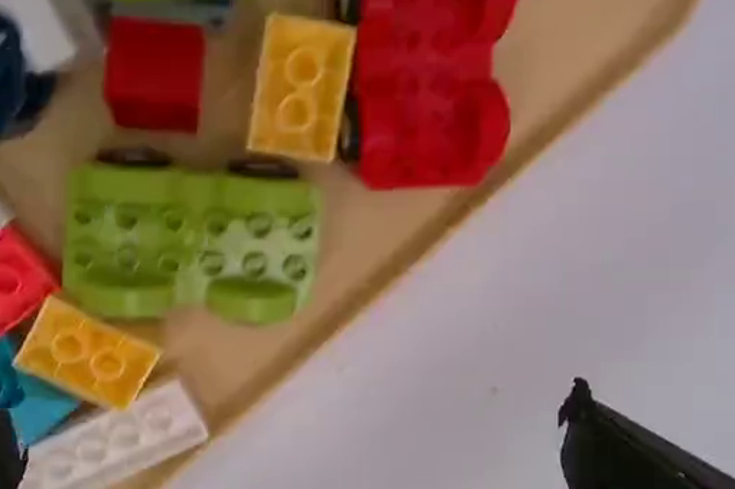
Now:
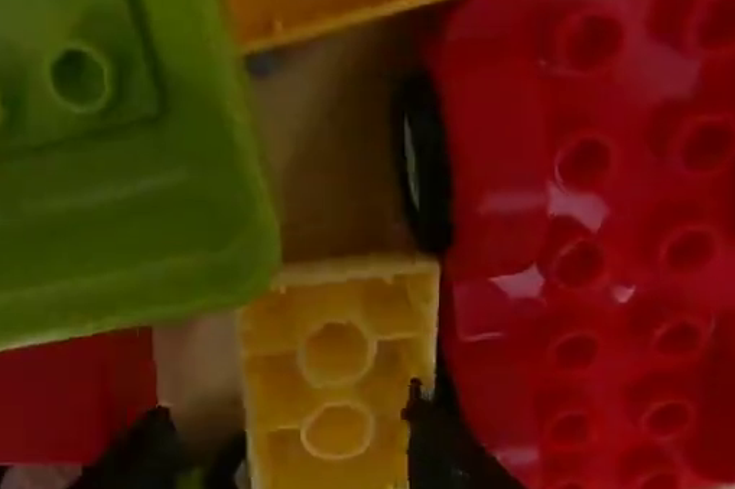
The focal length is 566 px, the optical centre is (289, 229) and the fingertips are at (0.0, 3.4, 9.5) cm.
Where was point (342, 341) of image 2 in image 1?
[307, 62]
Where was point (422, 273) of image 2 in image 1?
[347, 31]
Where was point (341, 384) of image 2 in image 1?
[303, 85]
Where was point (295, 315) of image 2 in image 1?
[289, 41]
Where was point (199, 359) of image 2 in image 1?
[221, 113]
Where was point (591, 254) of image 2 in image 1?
[415, 37]
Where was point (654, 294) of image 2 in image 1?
[439, 62]
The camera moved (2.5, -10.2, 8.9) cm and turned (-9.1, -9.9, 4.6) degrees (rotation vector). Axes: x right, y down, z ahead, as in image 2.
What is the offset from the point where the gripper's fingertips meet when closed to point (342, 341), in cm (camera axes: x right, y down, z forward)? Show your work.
In image 1: (307, 62)
Lens distortion: small
Without the rotation = (307, 62) rotated by (9.1, 9.9, -4.6) degrees = (392, -51)
Shift in y = -51 - 341 = -392 px
Pixels from centre = -51 - 229 = -280 px
Depth = (focal length × move down - pixels from centre × move ahead) / shift = (566 × (-10.2) - (-280) × 8.9) / (-392) = (-5773.2 - (-2492)) / (-392) = -3281.2 / (-392) = 8.4 cm
Right of the camera = (x - centre x) × depth / focal length = (342 - 289) × 8.4 / 566 = 0.8 cm
Down from the camera = (y - centre y) × depth / focal length = (341 - 229) × 8.4 / 566 = 1.7 cm
Offset = (right, down, depth) - fingertips = (0.8, 1.7, 8.4) - (0.0, 3.4, 9.5) = (0.8, -1.7, -1.1) cm
Would closing now pinch that exact spot? no
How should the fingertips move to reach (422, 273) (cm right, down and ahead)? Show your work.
In image 1: (347, 31)
Lens distortion: small
Without the rotation = (347, 31) rotated by (9.1, 9.9, -4.6) degrees = (435, -94)
Shift in y = -94 - 273 = -367 px
Pixels from centre = -94 - 229 = -323 px
Depth = (focal length × move down - pixels from centre × move ahead) / shift = (566 × (-10.2) - (-323) × 8.9) / (-367) = (-5773.2 - (-2874.7)) / (-367) = -2898.5 / (-367) = 7.9 cm
Right of the camera = (x - centre x) × depth / focal length = (422 - 289) × 7.9 / 566 = 1.9 cm
Down from the camera = (y - centre y) × depth / focal length = (273 - 229) × 7.9 / 566 = 0.6 cm
Offset = (right, down, depth) - fingertips = (1.9, 0.6, 7.9) - (0.0, 3.4, 9.5) = (1.9, -2.8, -1.6) cm
Would closing now pinch that exact spot? no
